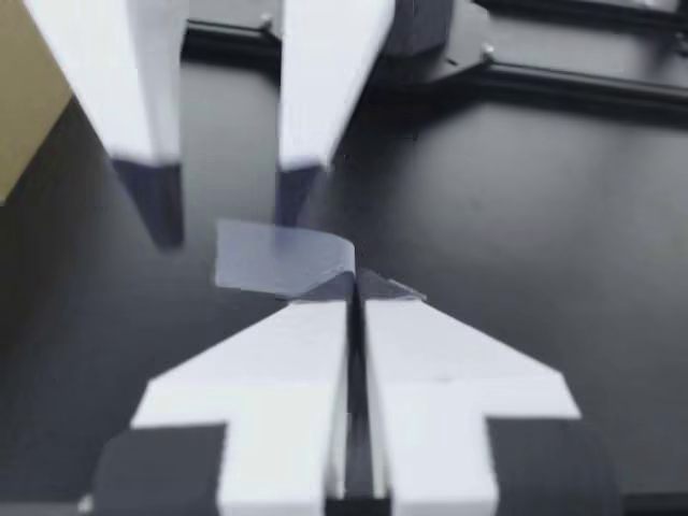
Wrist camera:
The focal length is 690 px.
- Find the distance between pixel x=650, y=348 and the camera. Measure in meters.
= 0.404
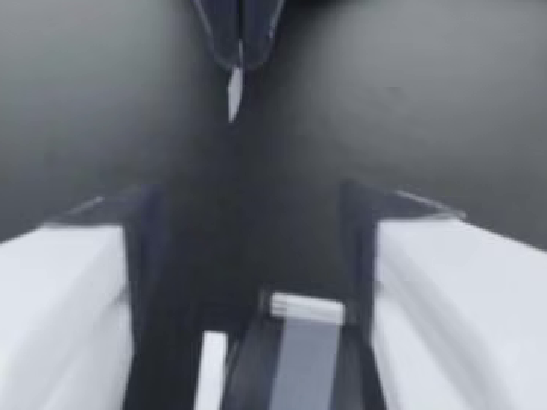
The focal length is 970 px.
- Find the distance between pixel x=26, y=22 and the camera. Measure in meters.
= 0.536
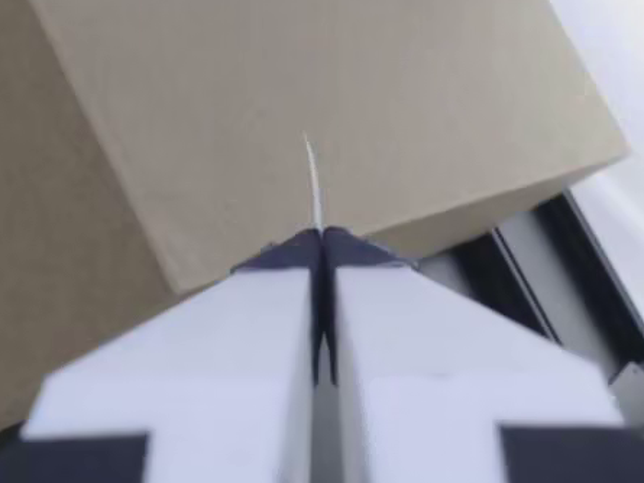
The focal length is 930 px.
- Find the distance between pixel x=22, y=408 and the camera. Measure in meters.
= 0.243
